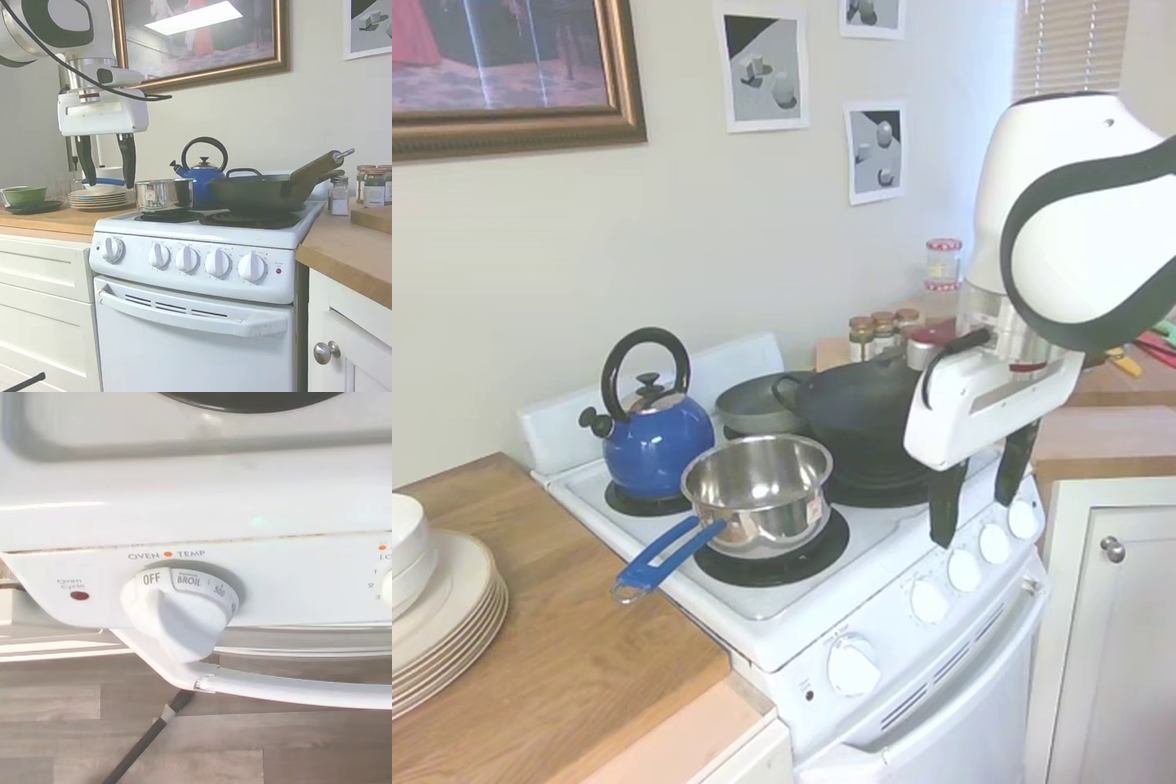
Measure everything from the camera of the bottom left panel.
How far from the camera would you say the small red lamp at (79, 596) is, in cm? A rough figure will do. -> 32cm
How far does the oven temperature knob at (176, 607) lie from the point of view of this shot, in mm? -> 297mm
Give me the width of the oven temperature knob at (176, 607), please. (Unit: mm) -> 55mm
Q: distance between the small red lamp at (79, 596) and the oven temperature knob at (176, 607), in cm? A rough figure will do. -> 6cm
